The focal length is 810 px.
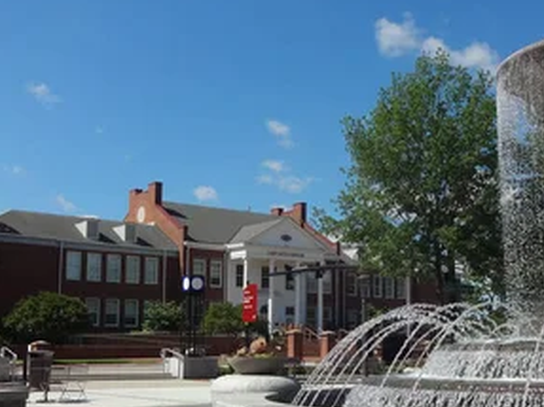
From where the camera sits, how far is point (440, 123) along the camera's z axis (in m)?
43.6

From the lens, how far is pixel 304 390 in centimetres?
1471

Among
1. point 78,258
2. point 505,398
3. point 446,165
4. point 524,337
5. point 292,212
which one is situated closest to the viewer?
point 505,398

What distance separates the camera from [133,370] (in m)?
42.6

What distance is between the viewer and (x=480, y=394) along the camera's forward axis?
10492mm

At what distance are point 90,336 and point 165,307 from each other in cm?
835

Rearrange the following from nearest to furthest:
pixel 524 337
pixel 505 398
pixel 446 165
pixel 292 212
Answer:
pixel 505 398 → pixel 524 337 → pixel 446 165 → pixel 292 212

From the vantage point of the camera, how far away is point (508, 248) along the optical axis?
2410cm

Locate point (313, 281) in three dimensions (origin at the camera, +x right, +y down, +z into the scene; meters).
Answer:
(4.00, 7.38, 76.34)

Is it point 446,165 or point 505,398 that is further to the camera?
point 446,165

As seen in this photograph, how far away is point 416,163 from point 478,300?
931 centimetres

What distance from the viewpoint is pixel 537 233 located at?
26.7 m

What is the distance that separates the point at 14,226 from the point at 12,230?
0.95m

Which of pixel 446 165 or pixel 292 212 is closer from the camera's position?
pixel 446 165

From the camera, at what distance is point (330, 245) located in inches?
3057

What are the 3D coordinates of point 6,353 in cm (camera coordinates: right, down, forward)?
(-1407, 803, 4397)

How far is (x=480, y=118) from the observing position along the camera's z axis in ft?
142

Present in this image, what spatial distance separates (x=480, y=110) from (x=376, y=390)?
33867 millimetres

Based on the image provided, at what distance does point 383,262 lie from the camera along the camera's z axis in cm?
4359

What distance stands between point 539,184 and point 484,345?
1328 cm

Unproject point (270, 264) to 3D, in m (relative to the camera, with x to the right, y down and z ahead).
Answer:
(-0.11, 5.25, 69.79)

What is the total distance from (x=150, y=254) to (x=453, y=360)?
178ft

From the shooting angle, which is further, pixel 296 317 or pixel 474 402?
pixel 296 317
